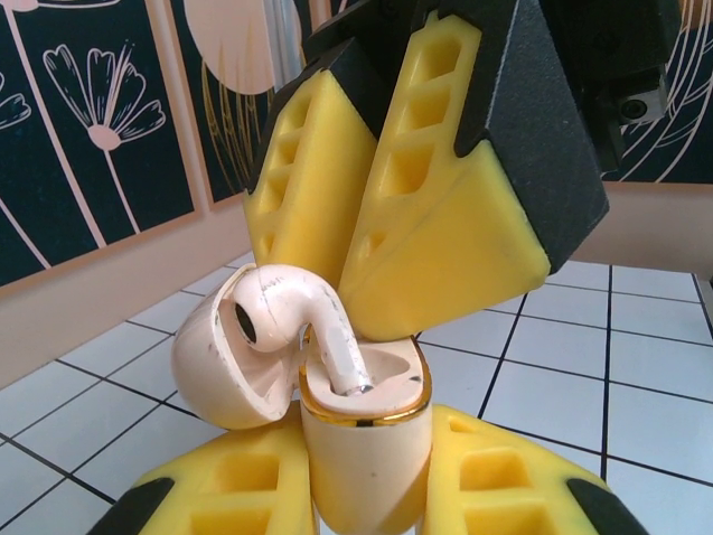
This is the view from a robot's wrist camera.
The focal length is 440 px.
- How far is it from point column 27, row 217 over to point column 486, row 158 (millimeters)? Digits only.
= 590
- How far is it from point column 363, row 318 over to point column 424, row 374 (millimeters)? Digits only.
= 16
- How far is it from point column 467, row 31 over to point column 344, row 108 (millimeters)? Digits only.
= 40
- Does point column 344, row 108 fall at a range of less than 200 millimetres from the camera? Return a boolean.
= True
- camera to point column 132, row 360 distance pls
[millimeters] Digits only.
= 531
